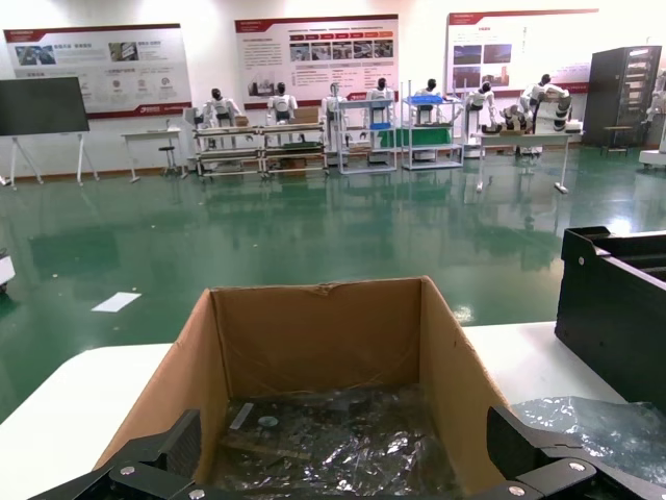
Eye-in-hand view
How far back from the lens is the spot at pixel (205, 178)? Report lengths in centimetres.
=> 654 cm
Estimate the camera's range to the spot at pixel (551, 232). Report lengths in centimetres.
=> 336 cm
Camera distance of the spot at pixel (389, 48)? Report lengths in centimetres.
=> 663 cm
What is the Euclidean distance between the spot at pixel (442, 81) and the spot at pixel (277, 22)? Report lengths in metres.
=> 2.85 m
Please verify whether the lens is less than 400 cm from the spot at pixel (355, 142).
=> no
